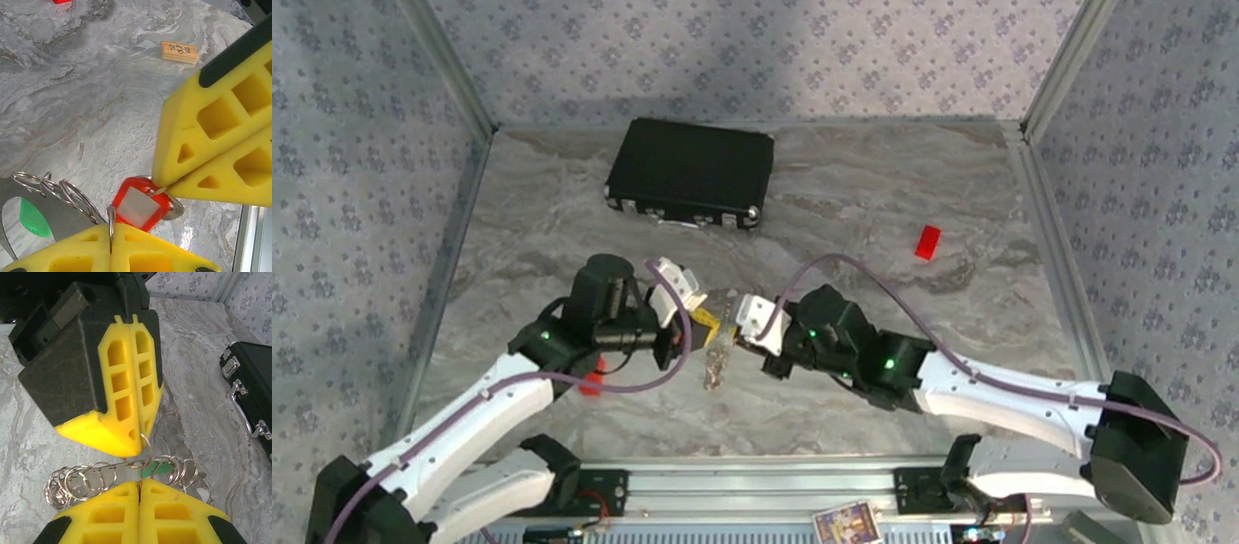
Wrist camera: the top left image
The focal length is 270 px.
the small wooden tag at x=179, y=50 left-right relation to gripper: right
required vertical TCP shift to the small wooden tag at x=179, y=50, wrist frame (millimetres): 11 up
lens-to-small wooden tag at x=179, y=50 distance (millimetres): 436
